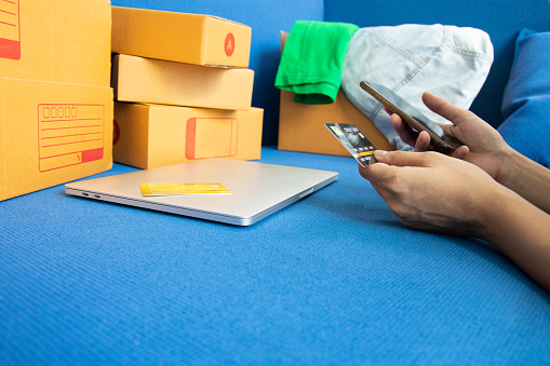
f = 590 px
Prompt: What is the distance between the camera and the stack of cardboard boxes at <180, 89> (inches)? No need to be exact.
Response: 33 inches.

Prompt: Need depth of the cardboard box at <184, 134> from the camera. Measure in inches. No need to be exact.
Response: 33 inches.

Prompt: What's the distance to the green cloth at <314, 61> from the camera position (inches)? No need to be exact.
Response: 42 inches.

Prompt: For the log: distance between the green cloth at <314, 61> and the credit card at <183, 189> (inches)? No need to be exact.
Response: 20 inches.

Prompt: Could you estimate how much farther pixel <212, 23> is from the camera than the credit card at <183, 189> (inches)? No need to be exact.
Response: 5 inches.

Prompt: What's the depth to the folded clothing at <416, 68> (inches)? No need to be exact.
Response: 42 inches.

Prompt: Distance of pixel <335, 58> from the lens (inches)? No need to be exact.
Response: 42 inches.

